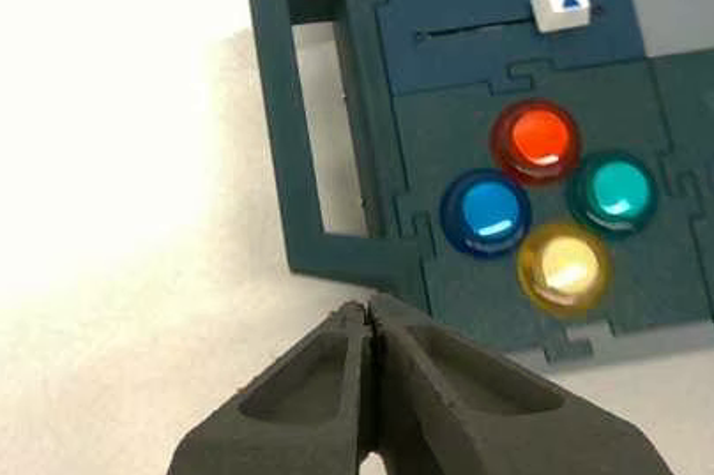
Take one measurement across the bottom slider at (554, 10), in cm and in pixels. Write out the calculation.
Real span ≈ 2.1 cm
Endpoints: (532, 15), (591, 4)
Apparent span = sqrt((591 - 532)^2 + (15 - 4)^2) = 60 px
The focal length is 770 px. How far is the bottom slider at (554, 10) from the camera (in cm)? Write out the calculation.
Distance = focal length * real span / apparent span = 770 * 2.1 / 60 = 26.9 cm
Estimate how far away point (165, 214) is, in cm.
36.8
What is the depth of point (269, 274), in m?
0.362
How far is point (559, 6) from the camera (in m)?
0.278
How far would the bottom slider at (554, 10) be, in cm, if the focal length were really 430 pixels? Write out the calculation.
Distance = focal length * real span / apparent span = 430 * 2.1 / 60 = 15.1 cm
